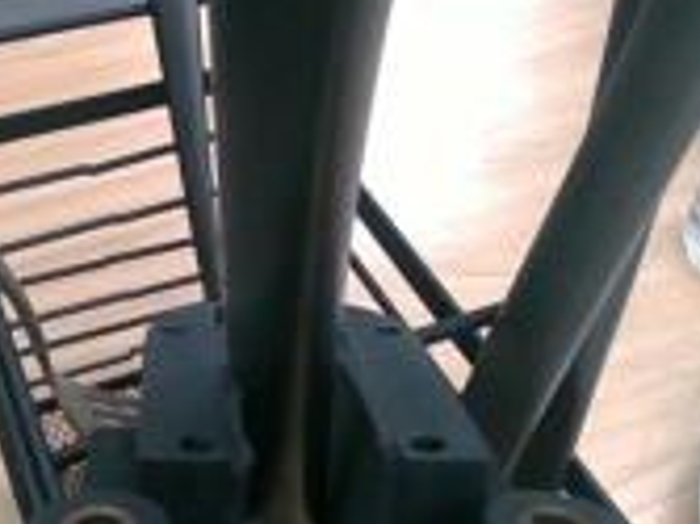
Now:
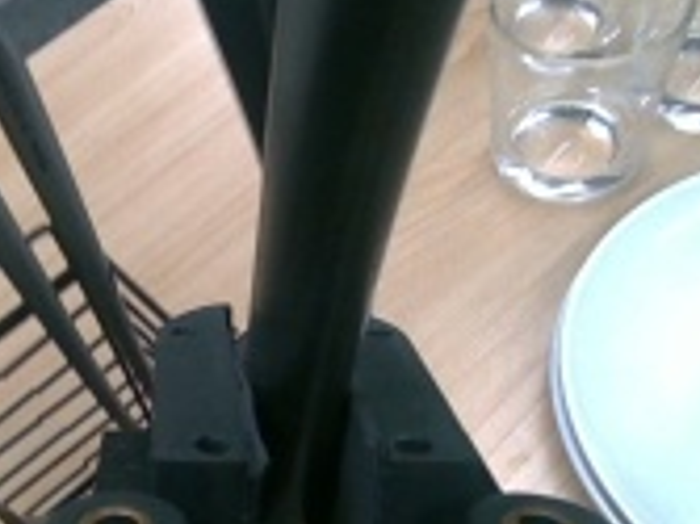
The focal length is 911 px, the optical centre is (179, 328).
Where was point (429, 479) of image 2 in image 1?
on the gripper
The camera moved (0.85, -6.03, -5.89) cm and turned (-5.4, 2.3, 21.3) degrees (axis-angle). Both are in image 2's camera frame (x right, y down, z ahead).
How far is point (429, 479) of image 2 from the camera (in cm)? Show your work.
In image 1: it moves with the camera, so can't triangulate
Depth by eye ≈ 7.7 cm
